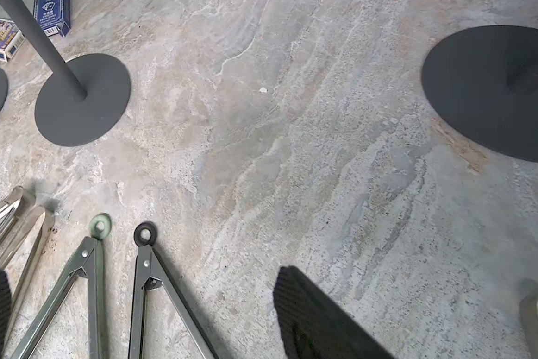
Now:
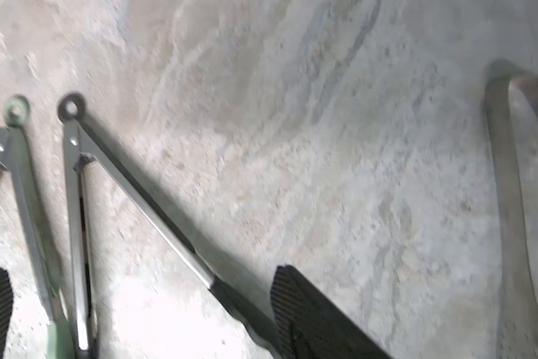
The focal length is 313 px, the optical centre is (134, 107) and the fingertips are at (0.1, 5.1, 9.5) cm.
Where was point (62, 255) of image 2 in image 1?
out of view
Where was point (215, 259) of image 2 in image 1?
out of view
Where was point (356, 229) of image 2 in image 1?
out of view
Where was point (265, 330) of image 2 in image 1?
out of view
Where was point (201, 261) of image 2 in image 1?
out of view
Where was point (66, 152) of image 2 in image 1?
[138, 272]
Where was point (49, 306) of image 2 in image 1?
out of view
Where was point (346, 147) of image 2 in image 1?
[389, 330]
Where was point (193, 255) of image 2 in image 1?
out of view
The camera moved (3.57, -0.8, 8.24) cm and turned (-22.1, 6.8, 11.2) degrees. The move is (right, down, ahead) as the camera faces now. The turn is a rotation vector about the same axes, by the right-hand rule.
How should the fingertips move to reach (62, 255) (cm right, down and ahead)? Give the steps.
Same point in image 1: out of view, so can't triangulate
Depth by eye ~ 24.5 cm
Right of the camera ~ -5.7 cm
Down from the camera ~ 10.9 cm
Offset = (right, down, depth) - fingertips = (-5.7, 10.9, 24.5) - (0.1, 5.1, 9.5) = (-5.8, 5.8, 15.0) cm
Would closing now pinch that exact spot? no
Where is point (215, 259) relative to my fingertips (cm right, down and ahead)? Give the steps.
Same point in image 1: out of view, so can't triangulate
Depth by eye ~ 22.0 cm
Right of the camera ~ 5.7 cm
Down from the camera ~ 10.0 cm
Offset = (right, down, depth) - fingertips = (5.7, 10.0, 22.0) - (0.1, 5.1, 9.5) = (5.6, 4.9, 12.5) cm
Would closing now pinch that exact spot? no
